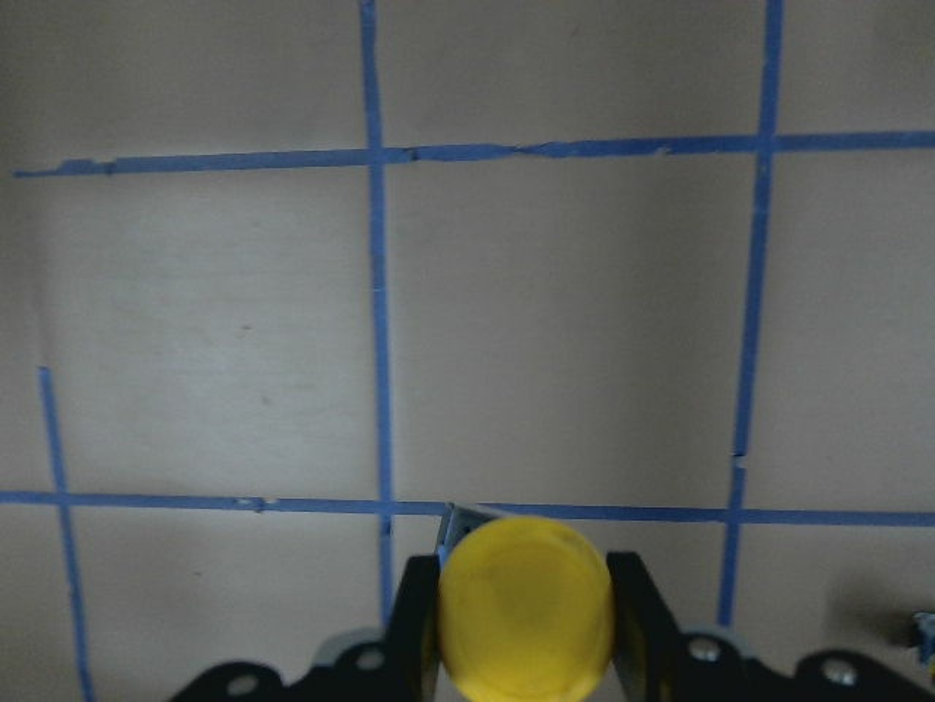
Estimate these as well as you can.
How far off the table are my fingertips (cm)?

29.8 centimeters

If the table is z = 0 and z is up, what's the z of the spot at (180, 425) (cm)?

0.0 centimeters

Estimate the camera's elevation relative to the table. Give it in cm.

44.2 centimeters

